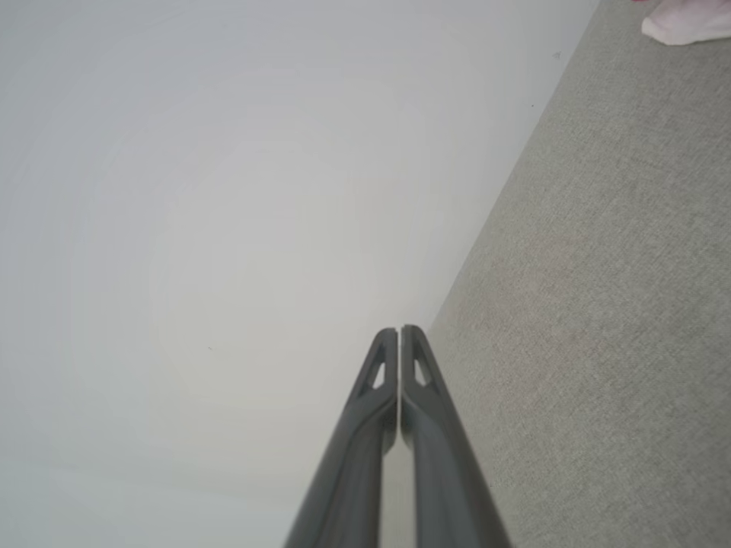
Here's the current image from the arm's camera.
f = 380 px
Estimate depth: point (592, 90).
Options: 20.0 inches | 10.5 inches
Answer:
10.5 inches
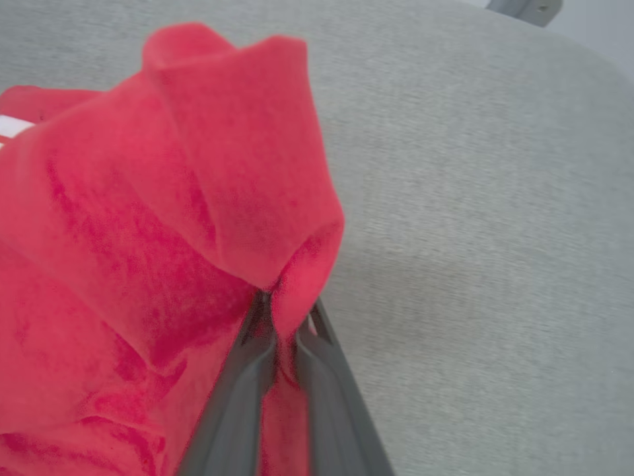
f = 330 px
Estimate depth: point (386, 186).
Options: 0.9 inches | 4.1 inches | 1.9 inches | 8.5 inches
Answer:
8.5 inches
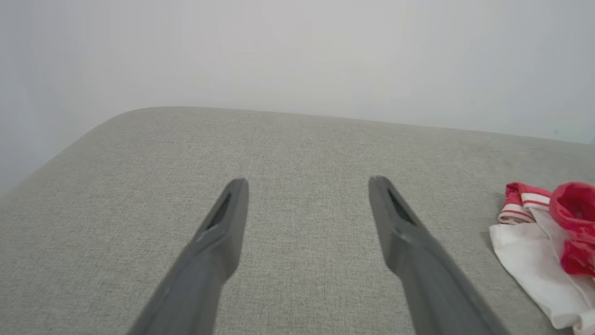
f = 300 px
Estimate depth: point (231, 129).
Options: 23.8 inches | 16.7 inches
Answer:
16.7 inches
